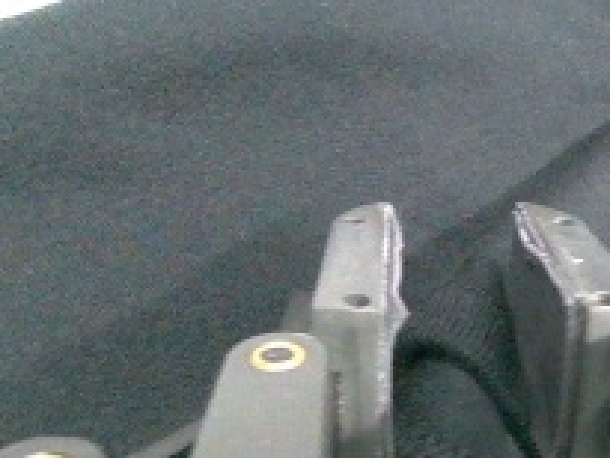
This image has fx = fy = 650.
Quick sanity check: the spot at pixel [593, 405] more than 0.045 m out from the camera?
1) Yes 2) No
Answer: 1
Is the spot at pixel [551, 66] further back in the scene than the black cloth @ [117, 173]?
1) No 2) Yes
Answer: 2
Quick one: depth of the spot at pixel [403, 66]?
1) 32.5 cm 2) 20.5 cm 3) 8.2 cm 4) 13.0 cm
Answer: 4
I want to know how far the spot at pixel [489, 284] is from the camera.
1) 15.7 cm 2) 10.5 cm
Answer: 2
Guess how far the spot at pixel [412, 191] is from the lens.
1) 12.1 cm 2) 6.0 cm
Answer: 1
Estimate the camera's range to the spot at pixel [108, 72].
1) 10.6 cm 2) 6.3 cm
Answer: 1
